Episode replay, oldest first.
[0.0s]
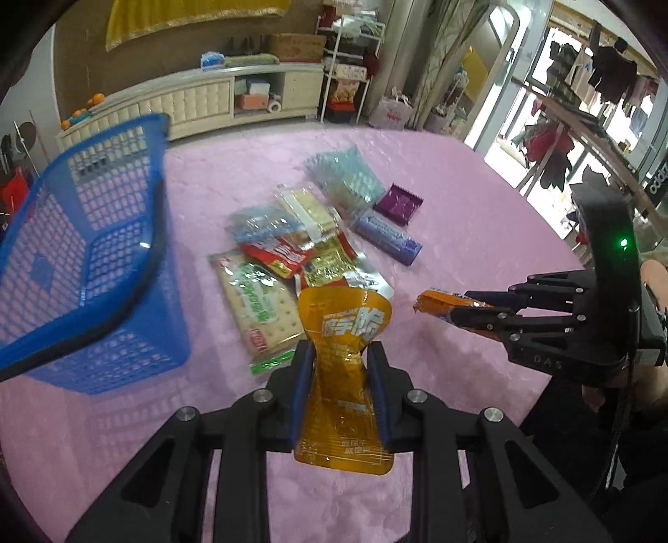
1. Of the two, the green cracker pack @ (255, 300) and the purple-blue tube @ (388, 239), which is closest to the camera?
The green cracker pack
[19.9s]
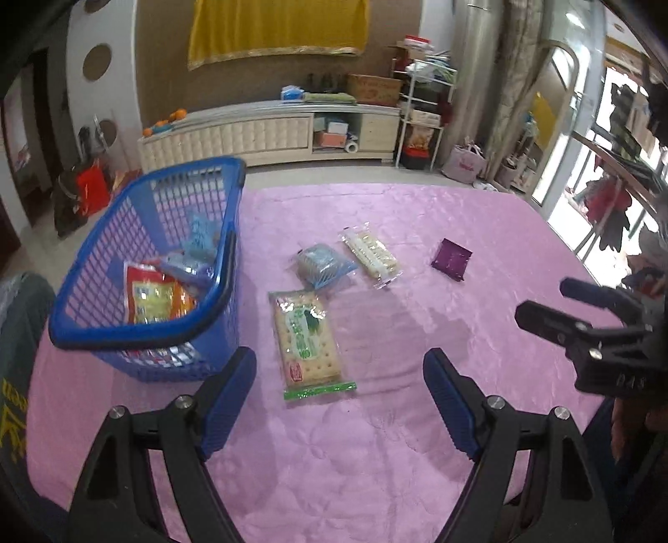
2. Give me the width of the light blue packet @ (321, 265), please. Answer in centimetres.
5.9cm
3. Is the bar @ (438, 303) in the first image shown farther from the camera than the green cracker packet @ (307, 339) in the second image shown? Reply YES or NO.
NO
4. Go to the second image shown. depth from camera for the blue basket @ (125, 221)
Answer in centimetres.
23.1cm
